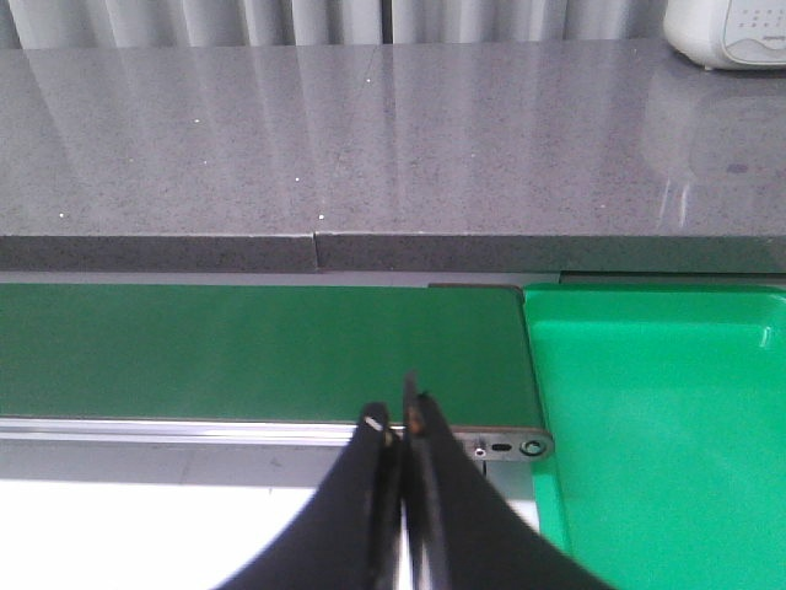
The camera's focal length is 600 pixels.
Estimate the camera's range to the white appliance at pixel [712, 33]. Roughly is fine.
Roughly 82 cm
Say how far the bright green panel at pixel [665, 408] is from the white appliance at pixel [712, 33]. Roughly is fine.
Roughly 59 cm
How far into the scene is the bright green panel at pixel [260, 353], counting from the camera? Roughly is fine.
Roughly 45 cm
